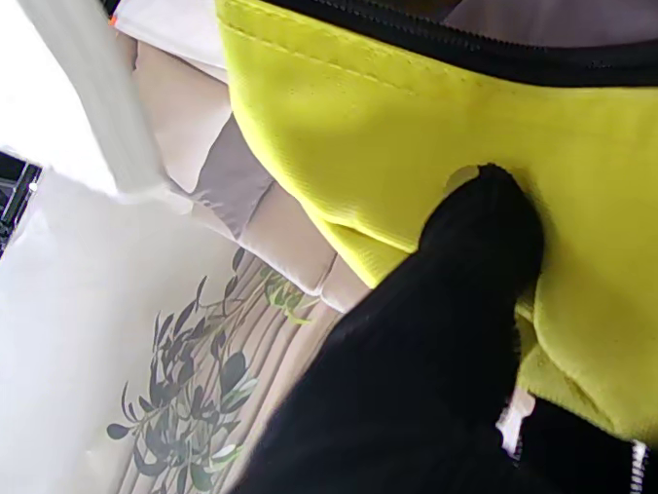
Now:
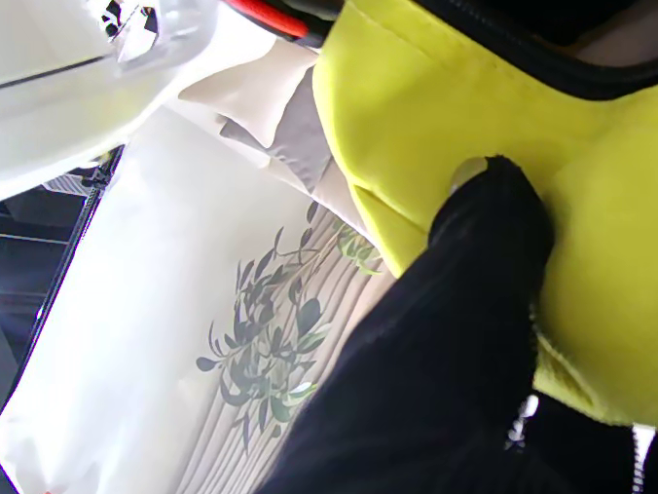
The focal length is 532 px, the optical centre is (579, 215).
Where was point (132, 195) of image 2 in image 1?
[39, 247]
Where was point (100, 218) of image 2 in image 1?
[3, 272]
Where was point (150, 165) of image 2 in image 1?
[58, 218]
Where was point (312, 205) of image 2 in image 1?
[238, 252]
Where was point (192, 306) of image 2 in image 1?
[103, 367]
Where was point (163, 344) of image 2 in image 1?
[69, 411]
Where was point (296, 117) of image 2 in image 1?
[221, 159]
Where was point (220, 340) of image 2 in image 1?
[134, 403]
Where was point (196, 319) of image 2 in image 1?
[108, 380]
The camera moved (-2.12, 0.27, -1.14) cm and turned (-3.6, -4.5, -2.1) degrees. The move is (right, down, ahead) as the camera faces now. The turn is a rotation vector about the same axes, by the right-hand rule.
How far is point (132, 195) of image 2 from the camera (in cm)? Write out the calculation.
Same point in image 1: (39, 247)
Lens distortion: too large to triangulate
Estimated depth ≈ 90.1 cm
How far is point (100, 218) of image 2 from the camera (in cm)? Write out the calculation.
Same point in image 1: (3, 272)
Lens distortion: too large to triangulate
Estimated depth ≈ 90.8 cm
